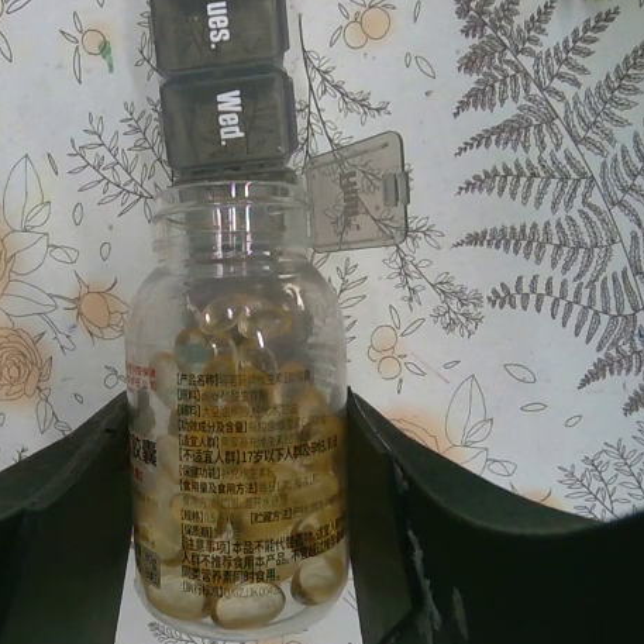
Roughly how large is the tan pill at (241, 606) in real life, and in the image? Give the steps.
True span ≈ 1.4 cm
Endpoints: (214, 606), (283, 606)
Apparent span = 283 - 214 = 69 px
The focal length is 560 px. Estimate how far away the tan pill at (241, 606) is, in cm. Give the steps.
Distance = focal length · true span / apparent span = 560 · 1.4 / 69 = 11.4 cm
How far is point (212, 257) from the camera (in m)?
0.114
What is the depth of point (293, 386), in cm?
11.1
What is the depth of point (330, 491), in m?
0.116
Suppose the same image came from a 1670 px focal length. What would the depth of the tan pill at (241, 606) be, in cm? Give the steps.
Distance = focal length · true span / apparent span = 1670 · 1.4 / 69 = 33.9 cm
